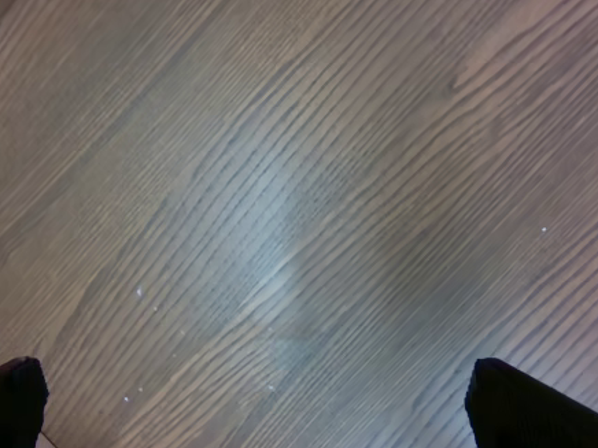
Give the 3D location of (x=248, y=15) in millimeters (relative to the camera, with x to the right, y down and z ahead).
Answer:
(-47, -191, 403)

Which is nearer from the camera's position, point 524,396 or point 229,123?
point 524,396

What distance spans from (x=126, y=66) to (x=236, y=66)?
0.11 meters

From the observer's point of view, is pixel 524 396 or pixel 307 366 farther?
pixel 307 366

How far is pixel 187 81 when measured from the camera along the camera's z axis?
0.41 meters

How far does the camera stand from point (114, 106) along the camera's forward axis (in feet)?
1.34

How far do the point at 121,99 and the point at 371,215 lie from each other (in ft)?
0.85

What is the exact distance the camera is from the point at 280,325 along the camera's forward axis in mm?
404

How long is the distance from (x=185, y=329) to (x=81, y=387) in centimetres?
12.2

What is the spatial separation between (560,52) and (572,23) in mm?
25

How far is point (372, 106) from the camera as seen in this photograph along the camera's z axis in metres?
0.40

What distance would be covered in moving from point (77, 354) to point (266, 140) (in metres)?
0.28

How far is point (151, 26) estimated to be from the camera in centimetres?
40.7

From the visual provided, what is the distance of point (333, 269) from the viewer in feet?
1.32

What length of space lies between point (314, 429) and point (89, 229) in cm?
28.1

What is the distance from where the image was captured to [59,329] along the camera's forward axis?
41.3cm

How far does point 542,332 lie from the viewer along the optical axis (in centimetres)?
39.5

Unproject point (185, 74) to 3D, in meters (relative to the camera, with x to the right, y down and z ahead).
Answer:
(-0.107, -0.140, 0.406)

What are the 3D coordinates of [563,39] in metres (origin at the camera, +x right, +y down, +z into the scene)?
(0.218, -0.154, 0.392)

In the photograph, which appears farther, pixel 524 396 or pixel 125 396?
pixel 125 396

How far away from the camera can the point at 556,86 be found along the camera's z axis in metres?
0.39
